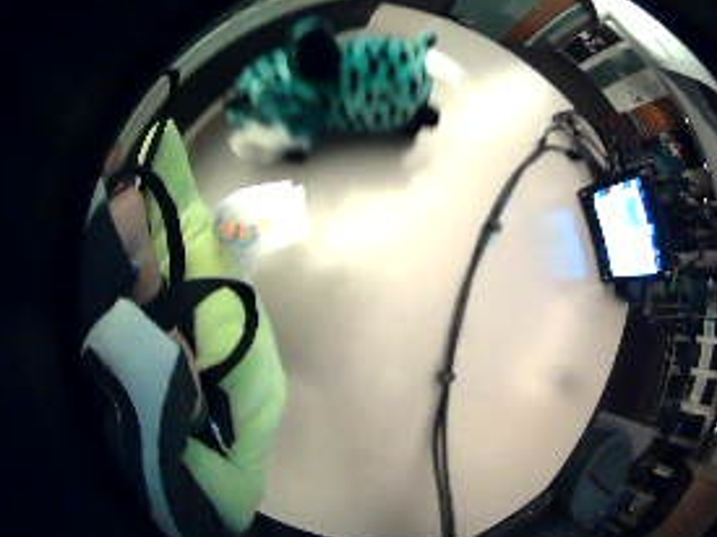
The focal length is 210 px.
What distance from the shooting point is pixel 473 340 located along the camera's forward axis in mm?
144

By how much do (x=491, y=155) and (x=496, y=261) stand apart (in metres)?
0.11

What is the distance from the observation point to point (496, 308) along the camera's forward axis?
0.15 m

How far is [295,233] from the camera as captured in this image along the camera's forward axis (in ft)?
0.53

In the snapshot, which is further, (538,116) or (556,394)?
(538,116)

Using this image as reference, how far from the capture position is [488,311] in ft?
0.48

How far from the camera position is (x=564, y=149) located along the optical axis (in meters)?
0.16

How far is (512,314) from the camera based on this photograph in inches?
5.68

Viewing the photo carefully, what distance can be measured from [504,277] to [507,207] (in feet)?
0.22

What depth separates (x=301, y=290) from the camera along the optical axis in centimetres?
15.7

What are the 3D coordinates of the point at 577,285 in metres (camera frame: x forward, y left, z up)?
(0.141, -0.227, -0.014)

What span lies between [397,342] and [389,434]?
0.08 meters

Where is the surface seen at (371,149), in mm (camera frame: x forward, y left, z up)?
(171, -6, 104)

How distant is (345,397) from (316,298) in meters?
0.08

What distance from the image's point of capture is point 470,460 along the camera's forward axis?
4.86 inches

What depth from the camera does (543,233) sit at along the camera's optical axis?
15.2 cm

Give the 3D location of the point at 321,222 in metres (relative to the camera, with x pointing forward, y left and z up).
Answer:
(0.162, 0.029, 0.035)

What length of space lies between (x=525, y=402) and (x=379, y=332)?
0.521 ft

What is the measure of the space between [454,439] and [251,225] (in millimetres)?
244
